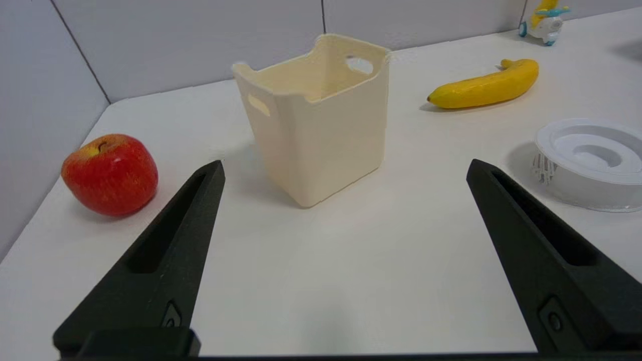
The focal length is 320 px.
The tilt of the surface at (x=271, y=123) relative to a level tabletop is 87°.
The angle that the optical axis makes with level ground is 39°.
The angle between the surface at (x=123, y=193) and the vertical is 3°.
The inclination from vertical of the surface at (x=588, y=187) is 1°.
